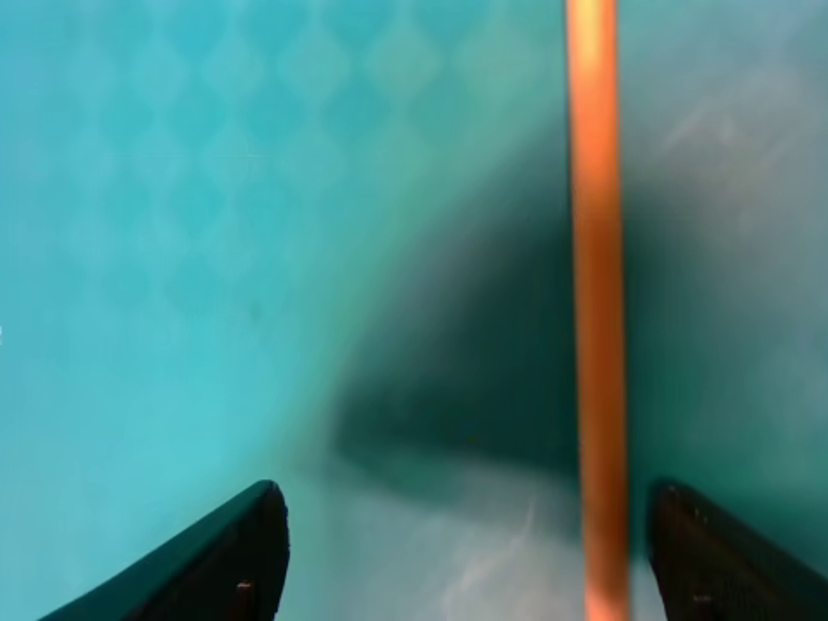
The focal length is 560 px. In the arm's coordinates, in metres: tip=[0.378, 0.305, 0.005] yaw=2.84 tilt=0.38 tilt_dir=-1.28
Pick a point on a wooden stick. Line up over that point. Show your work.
Wooden stick: at (590, 180)
Spot straight below the gripper: (479, 491)
Error right in the picture: about 0.019 m
Error up in the picture: about 0.055 m
Picture right, in the arm's axes = (cos(yaw), sin(yaw)) = (cos(2.84), sin(2.84)) = (-0.955, 0.297)
Picture up, in the arm's axes = (-sin(yaw), cos(yaw)) = (-0.297, -0.955)
Move = error right * picture right + error up * picture up = 0.019 * (-0.955, 0.297) + 0.055 * (-0.297, -0.955) = (-0.034, -0.047) m
Goal = tip + move = (0.378, 0.305) + (-0.034, -0.047) = (0.344, 0.258) m
Distance to move = sqrt((-0.034)^2 + (-0.047)^2) = 0.058 m
Already lined up (within 0.02 m)? 0.058 >= 0.02, so no
